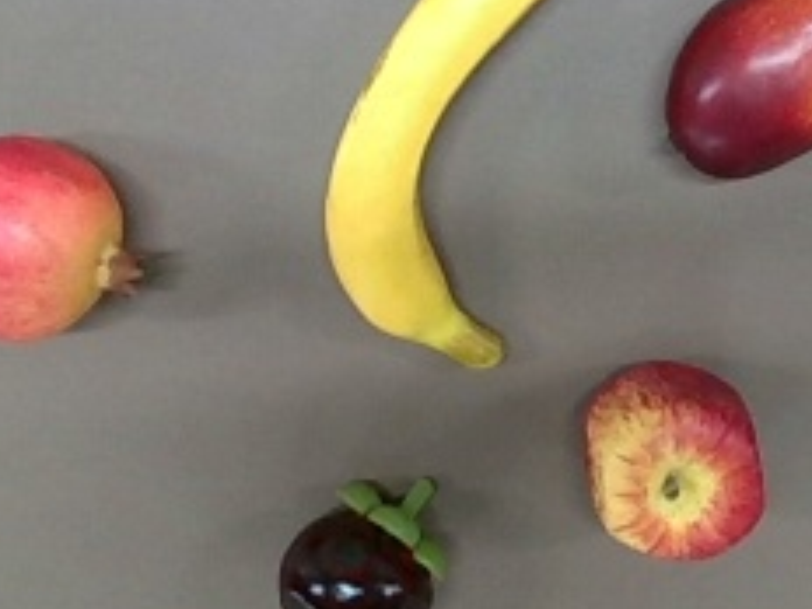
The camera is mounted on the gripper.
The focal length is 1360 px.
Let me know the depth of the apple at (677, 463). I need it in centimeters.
49.5cm
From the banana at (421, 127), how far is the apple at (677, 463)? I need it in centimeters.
15.5cm
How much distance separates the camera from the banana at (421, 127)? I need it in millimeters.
509mm
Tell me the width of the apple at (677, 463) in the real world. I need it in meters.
0.062m
